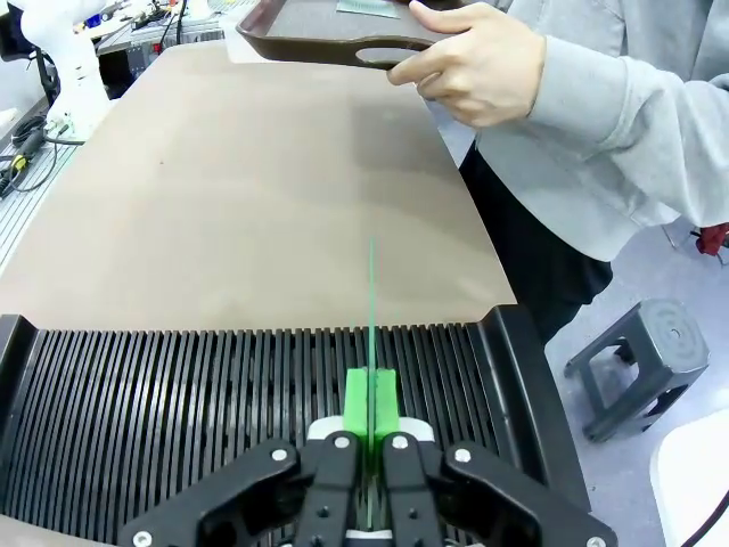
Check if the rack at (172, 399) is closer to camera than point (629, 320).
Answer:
yes
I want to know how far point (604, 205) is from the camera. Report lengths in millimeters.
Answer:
That's 412 mm.
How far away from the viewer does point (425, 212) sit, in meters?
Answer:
About 0.466 m.
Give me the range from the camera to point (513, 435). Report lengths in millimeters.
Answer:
About 272 mm.
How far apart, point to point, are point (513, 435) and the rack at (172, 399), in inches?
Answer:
Approximately 10.0 in.
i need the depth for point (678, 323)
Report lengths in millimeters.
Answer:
976 mm from the camera.
